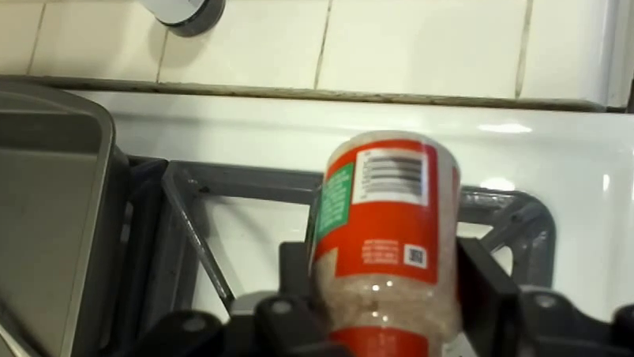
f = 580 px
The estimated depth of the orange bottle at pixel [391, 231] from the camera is 6 inches.
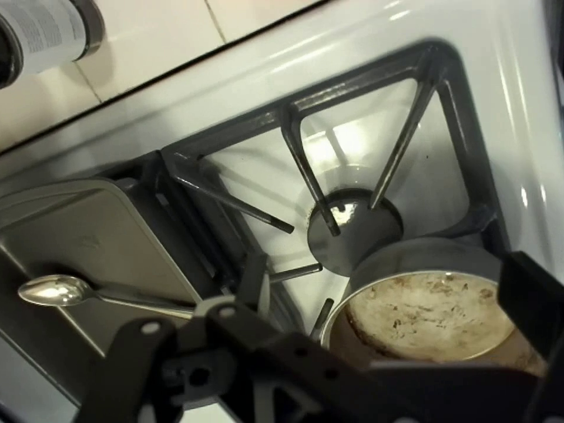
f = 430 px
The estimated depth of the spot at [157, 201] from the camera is 14 inches.
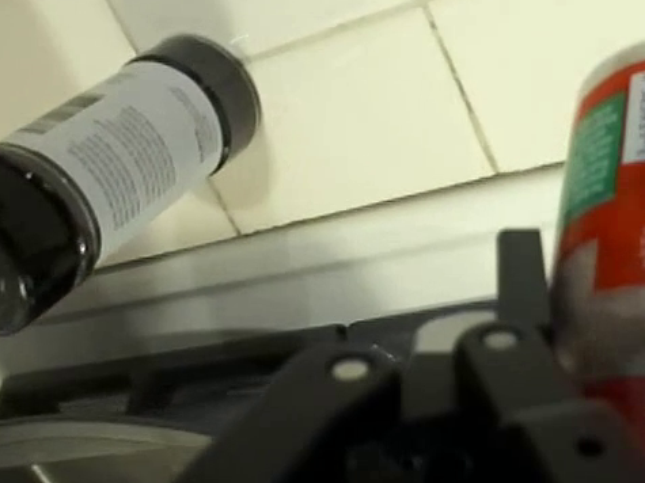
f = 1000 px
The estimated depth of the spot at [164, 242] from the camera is 16 inches.
